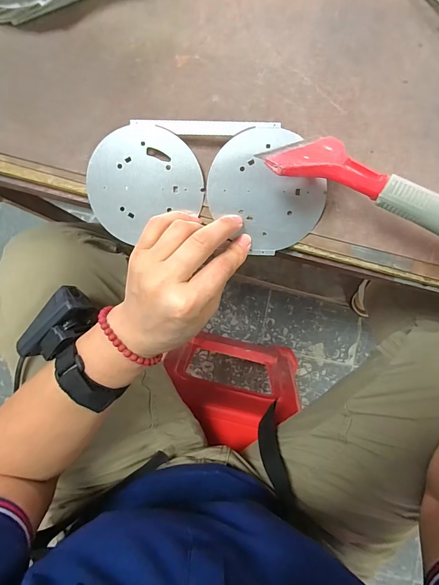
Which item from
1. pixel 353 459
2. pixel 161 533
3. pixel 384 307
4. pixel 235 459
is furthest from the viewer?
pixel 384 307

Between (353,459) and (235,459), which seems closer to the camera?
(353,459)

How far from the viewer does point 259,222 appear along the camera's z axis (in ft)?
0.886

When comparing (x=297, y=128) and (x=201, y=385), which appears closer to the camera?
(x=297, y=128)

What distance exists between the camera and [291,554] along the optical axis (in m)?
0.261

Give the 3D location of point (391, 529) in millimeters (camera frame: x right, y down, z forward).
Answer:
(183, 250, 351)

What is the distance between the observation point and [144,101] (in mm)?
274

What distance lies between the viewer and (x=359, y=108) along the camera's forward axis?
266mm

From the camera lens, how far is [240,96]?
0.271m

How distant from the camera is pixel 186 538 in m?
0.249

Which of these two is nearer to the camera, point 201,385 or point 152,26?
point 152,26

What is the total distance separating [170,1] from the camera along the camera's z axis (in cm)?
27.2

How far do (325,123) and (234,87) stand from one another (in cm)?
8.3

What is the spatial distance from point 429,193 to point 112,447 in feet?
1.314

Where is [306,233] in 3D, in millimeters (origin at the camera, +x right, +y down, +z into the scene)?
(73, -50, 269)

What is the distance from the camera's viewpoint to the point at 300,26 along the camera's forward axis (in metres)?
0.271

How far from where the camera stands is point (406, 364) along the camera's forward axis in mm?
356

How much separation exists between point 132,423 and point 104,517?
129 mm

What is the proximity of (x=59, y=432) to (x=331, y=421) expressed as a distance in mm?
297

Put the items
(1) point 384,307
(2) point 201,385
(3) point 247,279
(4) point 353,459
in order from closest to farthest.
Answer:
(4) point 353,459 < (1) point 384,307 < (2) point 201,385 < (3) point 247,279

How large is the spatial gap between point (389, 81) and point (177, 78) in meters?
0.181

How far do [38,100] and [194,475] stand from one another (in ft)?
1.300

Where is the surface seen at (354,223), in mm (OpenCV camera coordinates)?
(113, -58, 267)
